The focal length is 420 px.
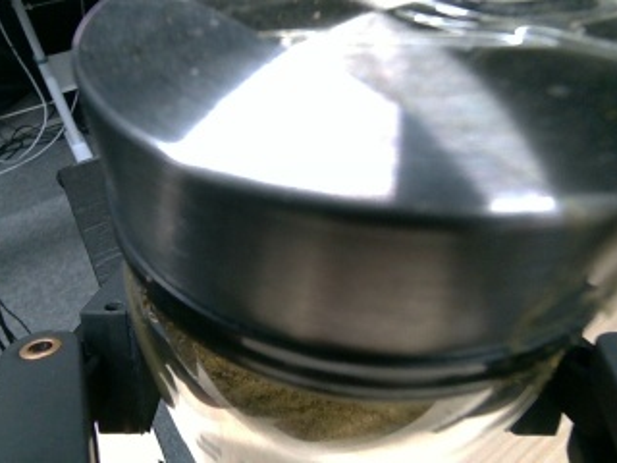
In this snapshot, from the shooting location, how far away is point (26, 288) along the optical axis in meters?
1.178

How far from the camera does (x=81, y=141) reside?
160.1cm

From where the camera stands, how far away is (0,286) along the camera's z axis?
3.872ft

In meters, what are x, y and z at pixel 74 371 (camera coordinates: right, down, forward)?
(-0.036, 0.021, 0.060)

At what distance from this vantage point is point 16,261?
1.250 meters

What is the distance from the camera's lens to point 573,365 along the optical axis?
0.251 feet

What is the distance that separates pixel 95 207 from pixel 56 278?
1.206 metres

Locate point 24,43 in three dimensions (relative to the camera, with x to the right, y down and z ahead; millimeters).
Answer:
(-1091, -723, 1510)

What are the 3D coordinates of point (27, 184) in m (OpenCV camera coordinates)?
(-1.087, -0.183, 1.530)

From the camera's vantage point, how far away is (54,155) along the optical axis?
5.480 feet

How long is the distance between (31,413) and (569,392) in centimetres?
8.6

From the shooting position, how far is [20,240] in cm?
131.8

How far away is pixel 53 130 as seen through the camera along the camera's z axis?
176.5cm

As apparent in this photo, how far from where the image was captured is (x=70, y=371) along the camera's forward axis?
2.38 inches
